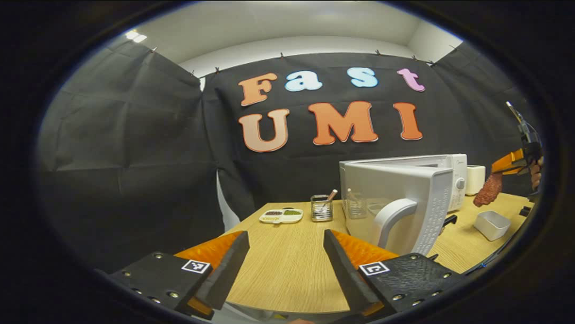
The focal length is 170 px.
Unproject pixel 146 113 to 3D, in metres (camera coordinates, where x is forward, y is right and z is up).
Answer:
(0.653, -0.766, 0.312)

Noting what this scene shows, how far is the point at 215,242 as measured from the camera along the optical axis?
0.116 m

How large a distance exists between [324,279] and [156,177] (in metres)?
0.869

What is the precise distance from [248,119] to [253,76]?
389 millimetres

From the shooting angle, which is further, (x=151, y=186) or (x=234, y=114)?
(x=234, y=114)

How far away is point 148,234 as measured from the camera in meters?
0.540

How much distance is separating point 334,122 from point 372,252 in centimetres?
91.4

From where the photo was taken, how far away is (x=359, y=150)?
2.872 ft

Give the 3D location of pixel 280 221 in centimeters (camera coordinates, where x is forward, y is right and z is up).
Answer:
(60.1, -2.7, -25.4)

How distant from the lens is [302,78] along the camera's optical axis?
98.8 cm

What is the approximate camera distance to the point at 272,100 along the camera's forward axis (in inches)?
40.47

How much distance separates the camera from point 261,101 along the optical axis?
1047 mm

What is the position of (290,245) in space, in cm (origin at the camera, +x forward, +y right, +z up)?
(41.4, 0.8, -25.9)

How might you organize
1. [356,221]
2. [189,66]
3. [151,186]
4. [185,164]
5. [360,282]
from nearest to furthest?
[360,282] → [356,221] → [151,186] → [185,164] → [189,66]

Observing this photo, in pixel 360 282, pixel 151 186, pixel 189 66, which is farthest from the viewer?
pixel 189 66

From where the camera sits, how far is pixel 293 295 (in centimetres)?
20.2

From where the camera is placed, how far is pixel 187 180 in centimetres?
87.3

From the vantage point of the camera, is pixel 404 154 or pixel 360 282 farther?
pixel 404 154

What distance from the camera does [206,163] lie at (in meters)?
1.053

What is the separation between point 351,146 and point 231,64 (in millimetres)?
1347

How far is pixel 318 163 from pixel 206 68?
152.5cm

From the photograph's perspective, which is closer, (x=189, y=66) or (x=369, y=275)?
(x=369, y=275)

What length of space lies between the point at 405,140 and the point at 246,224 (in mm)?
911
